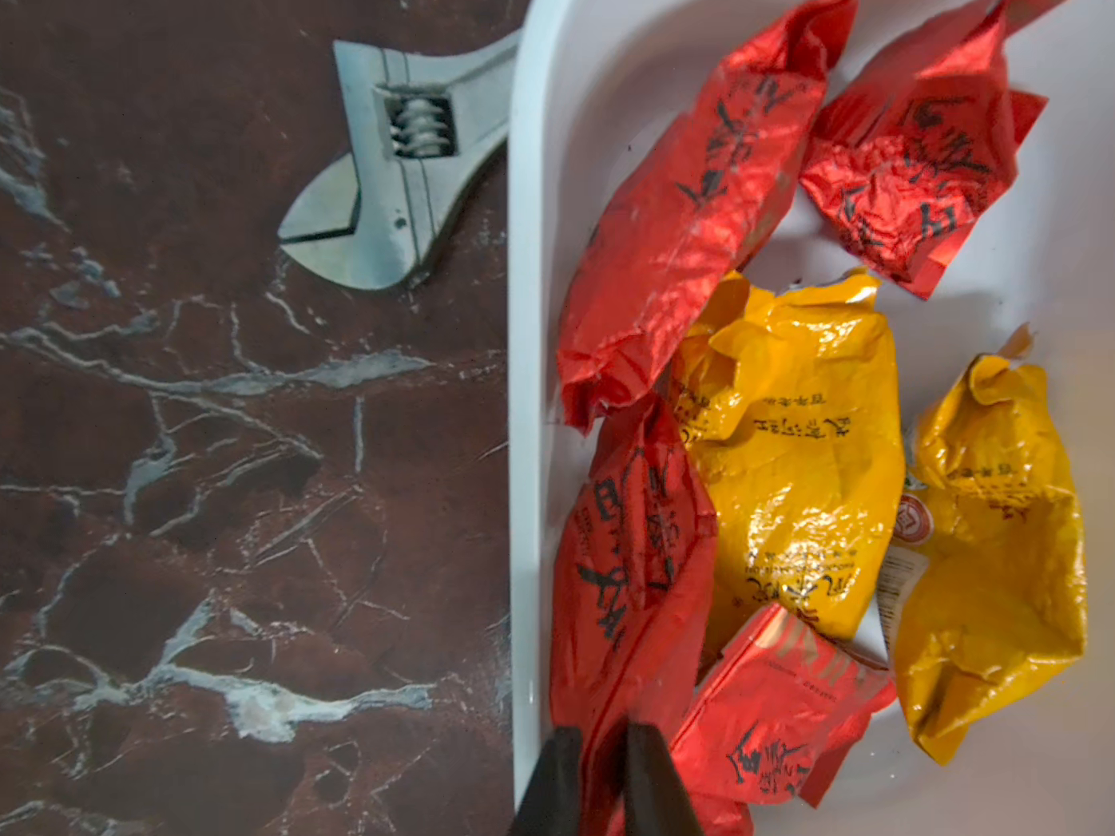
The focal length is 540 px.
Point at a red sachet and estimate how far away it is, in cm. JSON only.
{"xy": [918, 136], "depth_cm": 13.0}
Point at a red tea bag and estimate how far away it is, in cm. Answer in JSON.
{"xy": [636, 542], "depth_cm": 10.6}
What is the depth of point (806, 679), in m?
0.143
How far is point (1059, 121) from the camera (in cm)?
14.1
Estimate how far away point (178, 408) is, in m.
0.158
